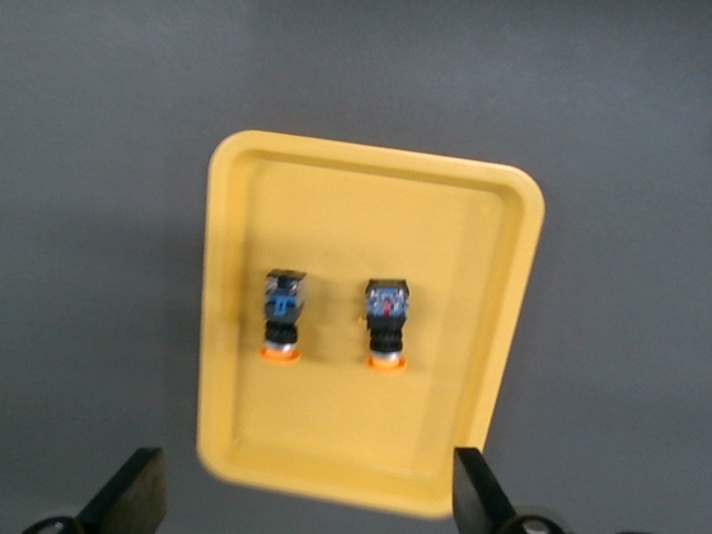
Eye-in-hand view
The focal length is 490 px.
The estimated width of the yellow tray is 26.5 cm.
